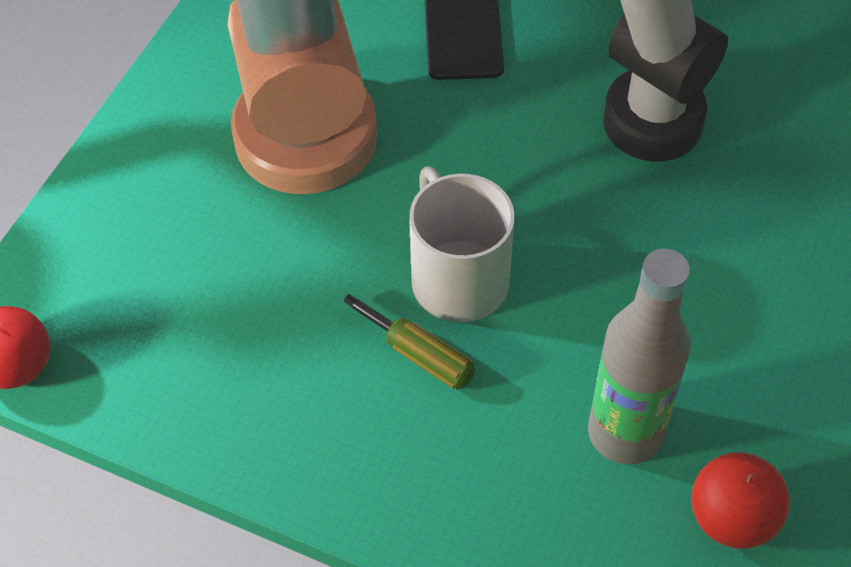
* **the bottle @ (642, 364) camera distance:** 94.4 cm
* **the screwdriver @ (421, 347) depth:** 109.6 cm
* **the mug @ (460, 229) depth estimate:** 116.4 cm
* **the spot at pixel (135, 380) vs the spot at pixel (223, 15) closest:** the spot at pixel (135, 380)
